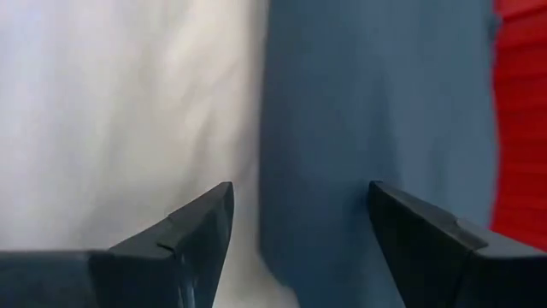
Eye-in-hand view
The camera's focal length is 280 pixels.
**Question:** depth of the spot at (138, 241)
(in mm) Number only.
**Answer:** 62

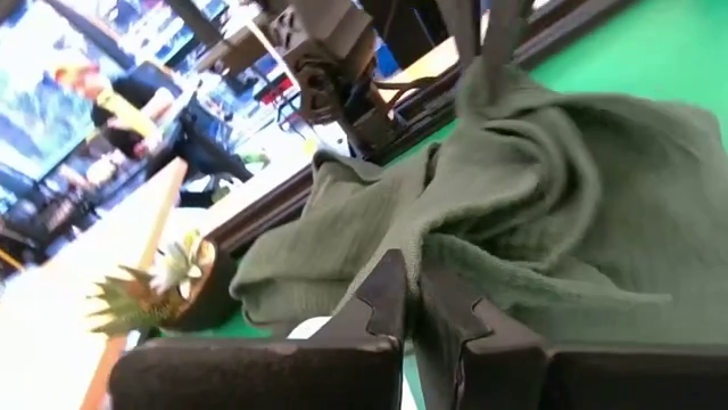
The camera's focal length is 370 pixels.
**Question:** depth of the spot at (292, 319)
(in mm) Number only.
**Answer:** 296

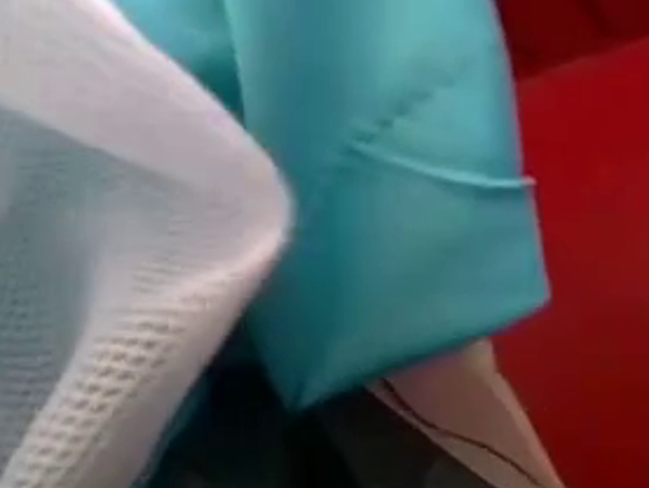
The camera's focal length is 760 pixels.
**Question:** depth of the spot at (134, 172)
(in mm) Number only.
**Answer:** 69

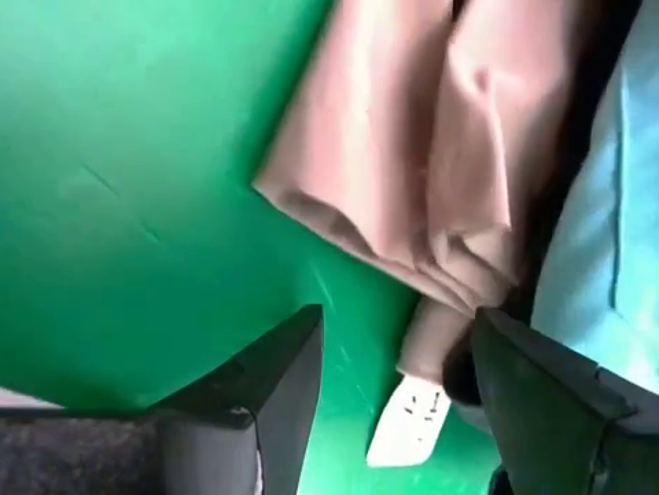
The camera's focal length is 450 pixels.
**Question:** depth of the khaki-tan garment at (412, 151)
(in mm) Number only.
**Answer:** 106

